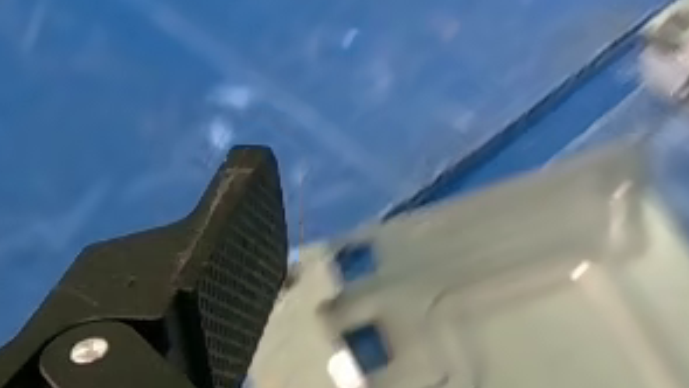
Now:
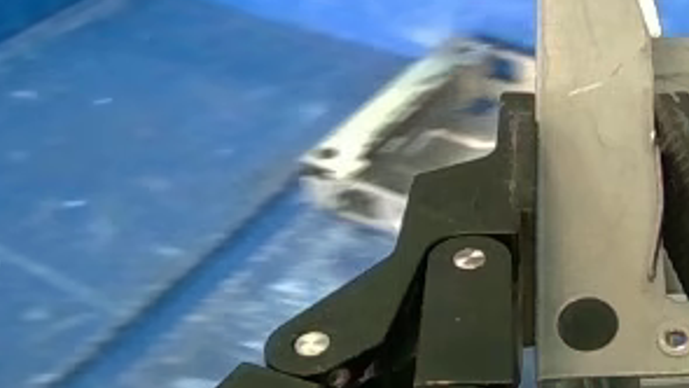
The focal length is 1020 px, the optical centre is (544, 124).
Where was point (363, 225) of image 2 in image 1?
out of view
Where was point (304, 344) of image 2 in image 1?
on the gripper
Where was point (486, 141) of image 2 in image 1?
out of view
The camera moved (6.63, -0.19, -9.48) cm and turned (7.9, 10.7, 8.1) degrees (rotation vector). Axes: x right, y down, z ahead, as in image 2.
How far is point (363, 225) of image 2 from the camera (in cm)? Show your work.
Match in image 1: out of view, so can't triangulate
Estimated depth ≈ 39.3 cm
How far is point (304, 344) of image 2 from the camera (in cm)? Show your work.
Match in image 1: it moves with the camera, so can't triangulate
Estimated depth ≈ 11.0 cm
